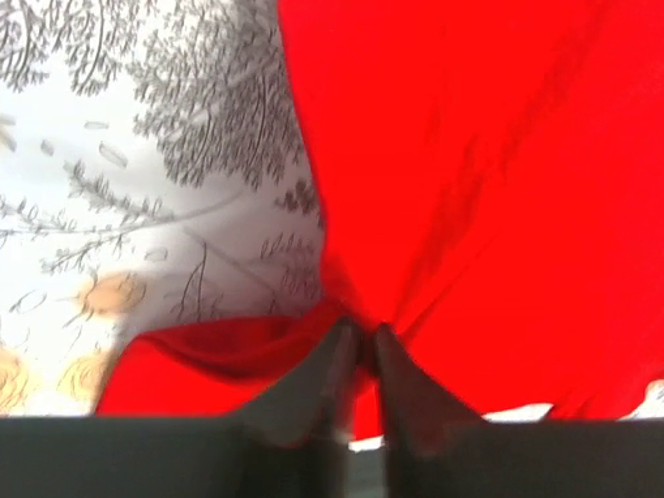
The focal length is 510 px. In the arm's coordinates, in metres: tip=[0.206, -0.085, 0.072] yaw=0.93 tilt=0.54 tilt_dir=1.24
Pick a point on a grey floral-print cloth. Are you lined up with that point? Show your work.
Grey floral-print cloth: pixel (137, 196)
Going straight down, the gripper lands at: (282, 220)
Error right in the picture ≈ -0.045 m
Error up in the picture ≈ 0.025 m
Picture right, in the arm's axes = (cos(yaw), sin(yaw)) = (cos(0.93), sin(0.93)) = (0.598, 0.802)
Picture up, in the arm's axes = (-sin(yaw), cos(yaw)) = (-0.802, 0.598)
Move = error right × picture right + error up × picture up = -0.045 × (0.598, 0.802) + 0.025 × (-0.802, 0.598) = (-0.047, -0.021) m
New position = tip + move = (0.206, -0.085) + (-0.047, -0.021) = (0.159, -0.106) m
Distance to move = √((-0.047)² + (-0.021)²) = 0.051 m
Lined up (within 0.02 m)? 0.051 ≥ 0.02, so no
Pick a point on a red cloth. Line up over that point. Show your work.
Red cloth: pixel (549, 131)
Going straight down, the gripper lands at: (282, 220)
Error right in the picture ≈ 0.124 m
Error up in the picture ≈ 0.009 m
Picture right, in the arm's axes = (cos(yaw), sin(yaw)) = (cos(0.93), sin(0.93)) = (0.598, 0.802)
Picture up, in the arm's axes = (-sin(yaw), cos(yaw)) = (-0.802, 0.598)
Move = error right × picture right + error up × picture up = 0.124 × (0.598, 0.802) + 0.009 × (-0.802, 0.598) = (0.067, 0.105) m
New position = tip + move = (0.206, -0.085) + (0.067, 0.105) = (0.273, 0.020) m
Distance to move = √(0.067² + 0.105²) = 0.125 m
Lined up already (within 0.02 m)? 0.125 ≥ 0.02, so no
